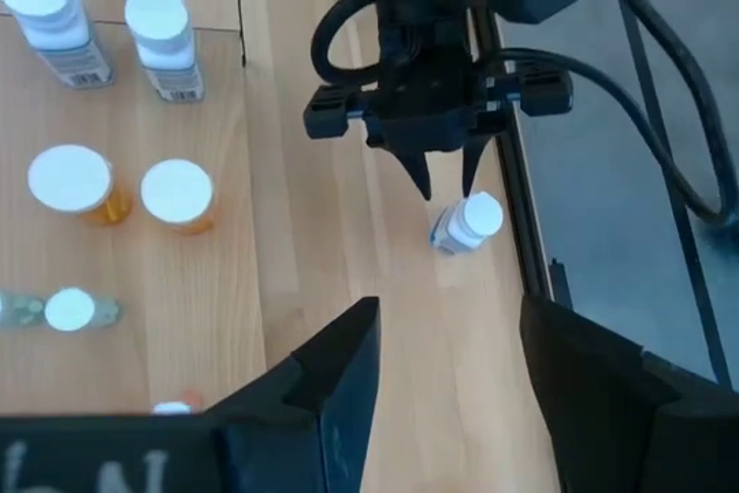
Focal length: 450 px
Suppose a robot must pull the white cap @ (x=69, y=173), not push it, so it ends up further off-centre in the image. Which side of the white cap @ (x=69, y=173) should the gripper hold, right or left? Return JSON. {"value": "left"}
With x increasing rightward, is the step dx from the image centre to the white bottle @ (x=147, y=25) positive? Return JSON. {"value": "no"}
